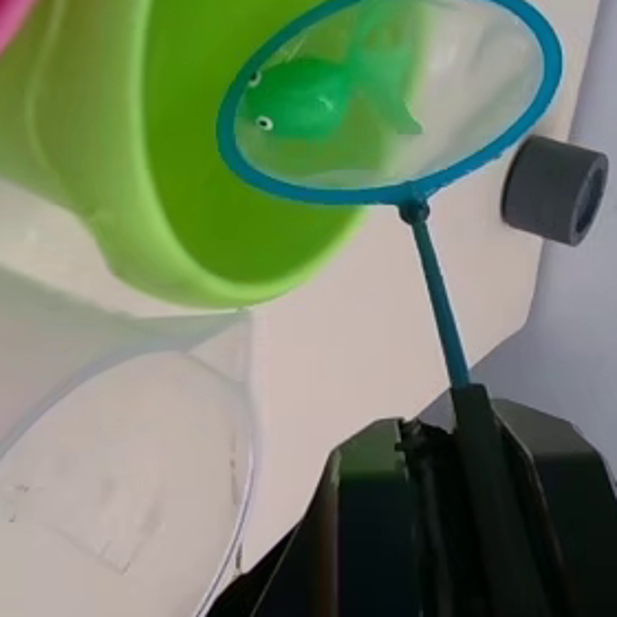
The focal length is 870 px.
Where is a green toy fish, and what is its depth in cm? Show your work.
Location: (296, 98)
Opposite edges: (264, 70), (411, 66)
Size in the image = √((411 - 264)² + (70 - 66)²) = 147 px
Real size ≈ 3.1 cm
Depth = focal length × real size / size in the image = 870 × 3.1 / 147 = 18.3 cm
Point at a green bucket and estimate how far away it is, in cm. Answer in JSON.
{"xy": [104, 146], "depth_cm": 16.5}
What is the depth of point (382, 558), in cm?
6.4
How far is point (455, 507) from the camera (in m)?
0.07
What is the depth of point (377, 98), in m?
0.18
